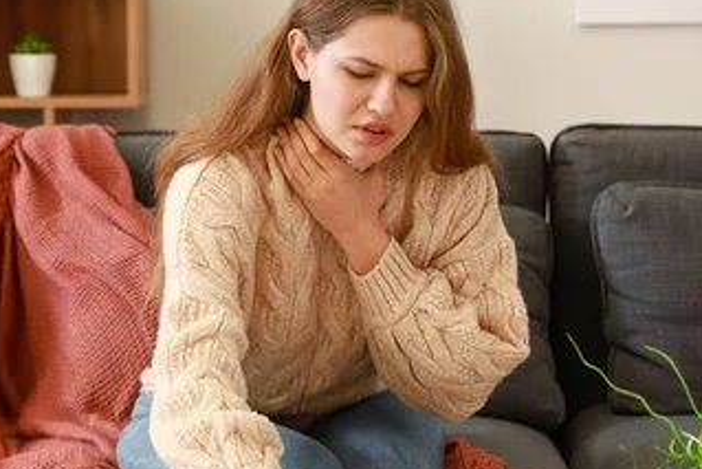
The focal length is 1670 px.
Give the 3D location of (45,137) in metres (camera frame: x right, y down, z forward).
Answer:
(-0.47, -0.15, 2.55)

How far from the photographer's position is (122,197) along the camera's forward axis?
2503 mm

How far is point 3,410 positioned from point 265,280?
0.67 meters

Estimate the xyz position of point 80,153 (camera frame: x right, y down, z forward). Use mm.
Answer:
(-412, -124, 2547)

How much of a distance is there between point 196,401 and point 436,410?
1.44 ft

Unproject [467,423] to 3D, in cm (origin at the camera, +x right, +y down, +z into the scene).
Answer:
(17, 27, 242)

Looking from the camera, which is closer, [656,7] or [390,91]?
[390,91]

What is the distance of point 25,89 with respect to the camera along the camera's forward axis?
3245 mm

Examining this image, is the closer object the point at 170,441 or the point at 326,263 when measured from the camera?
the point at 170,441

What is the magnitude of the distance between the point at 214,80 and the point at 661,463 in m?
1.58

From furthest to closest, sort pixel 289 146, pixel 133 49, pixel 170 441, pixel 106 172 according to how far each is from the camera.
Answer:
pixel 133 49, pixel 106 172, pixel 289 146, pixel 170 441

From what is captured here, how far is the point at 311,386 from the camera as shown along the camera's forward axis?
200 cm

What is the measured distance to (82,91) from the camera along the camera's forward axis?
11.2 feet

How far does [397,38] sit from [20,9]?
1.77m

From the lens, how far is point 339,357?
1.99m

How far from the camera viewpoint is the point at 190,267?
1766 millimetres

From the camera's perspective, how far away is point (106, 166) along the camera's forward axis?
2.54 meters

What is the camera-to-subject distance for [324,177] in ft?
6.29

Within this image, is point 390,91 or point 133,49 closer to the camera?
point 390,91

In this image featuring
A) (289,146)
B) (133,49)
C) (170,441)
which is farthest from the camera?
(133,49)

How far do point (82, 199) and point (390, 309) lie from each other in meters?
0.73

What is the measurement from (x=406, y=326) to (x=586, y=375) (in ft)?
2.72

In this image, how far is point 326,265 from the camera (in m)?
1.98
